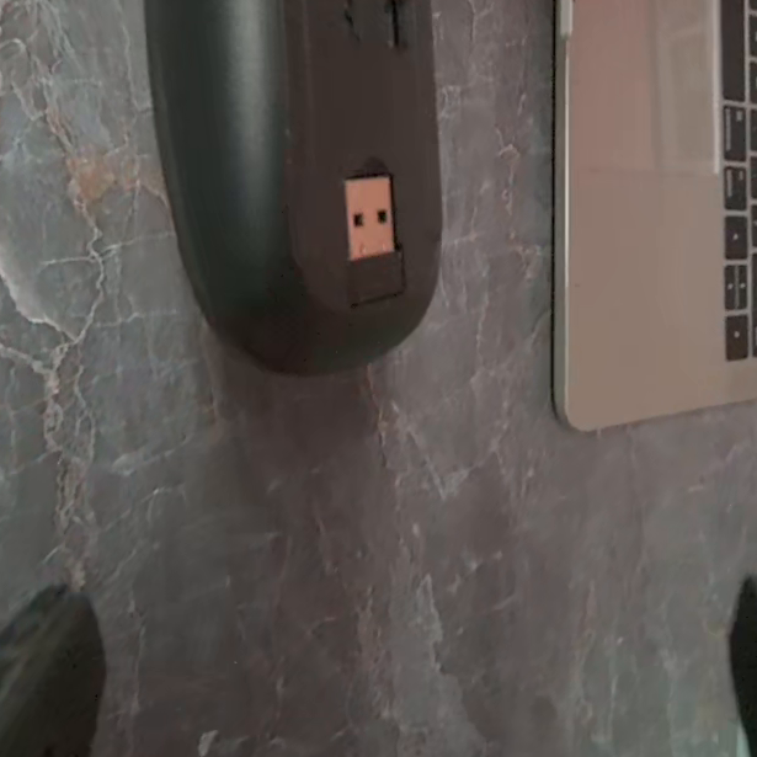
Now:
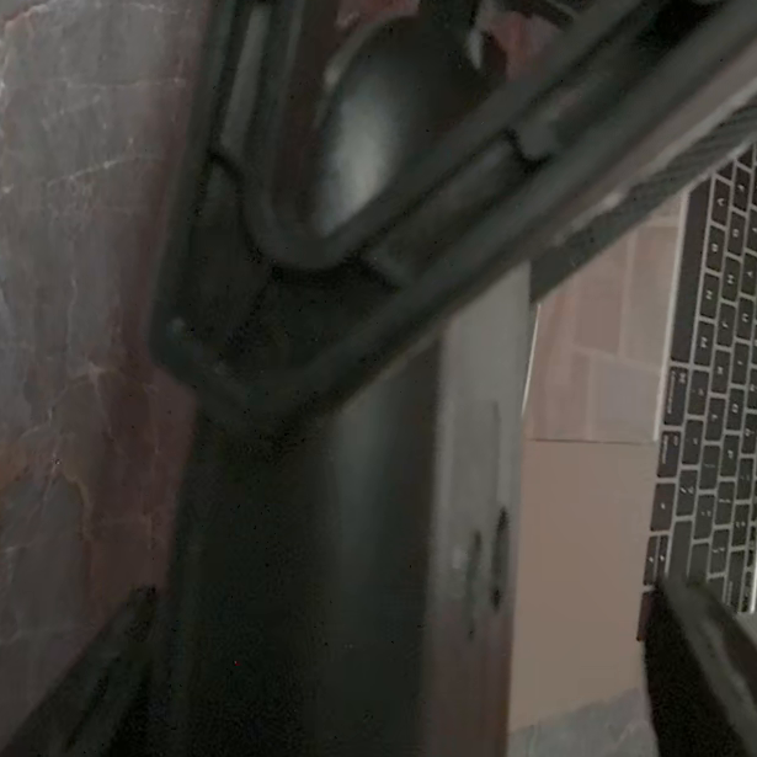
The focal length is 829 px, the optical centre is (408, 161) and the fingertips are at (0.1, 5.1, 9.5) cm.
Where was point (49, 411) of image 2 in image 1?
[125, 136]
